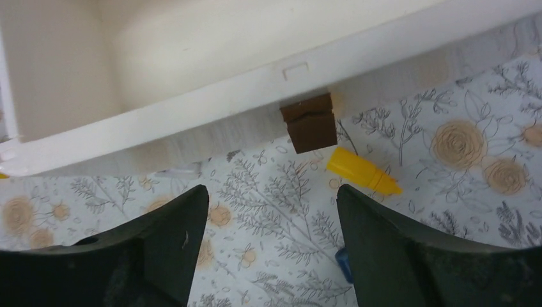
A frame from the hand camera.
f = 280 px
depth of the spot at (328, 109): 108 mm
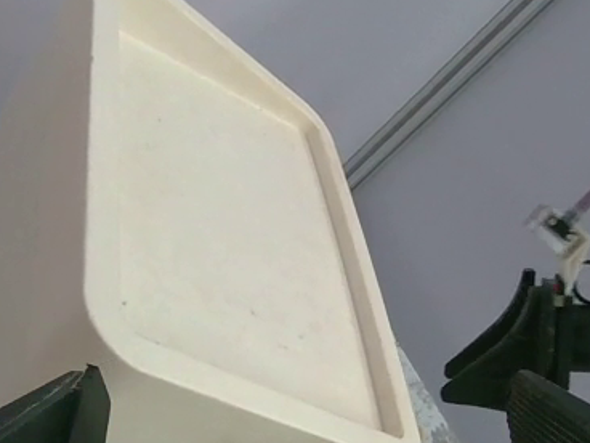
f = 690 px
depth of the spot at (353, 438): 290 mm
